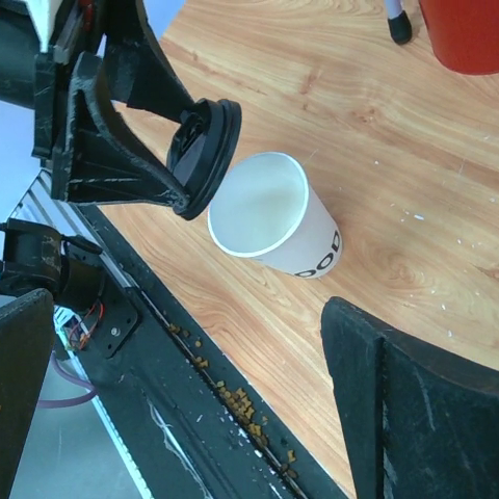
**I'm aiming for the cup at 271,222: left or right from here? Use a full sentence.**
Relative to my fingers, the cup at 271,222 is on my right.

